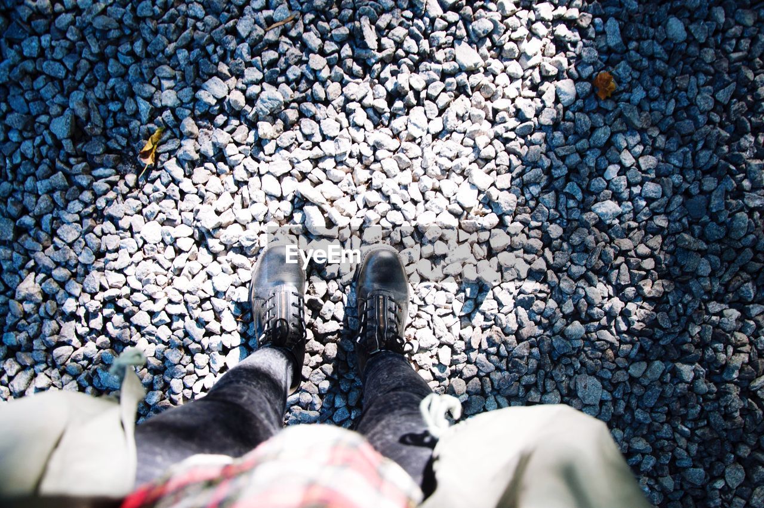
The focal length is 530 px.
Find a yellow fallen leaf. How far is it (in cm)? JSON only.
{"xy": [150, 150], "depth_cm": 98.6}
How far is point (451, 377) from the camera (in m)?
0.980
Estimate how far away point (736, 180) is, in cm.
98.7
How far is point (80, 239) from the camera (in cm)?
97.4
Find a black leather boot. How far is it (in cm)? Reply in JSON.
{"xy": [279, 306], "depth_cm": 93.3}
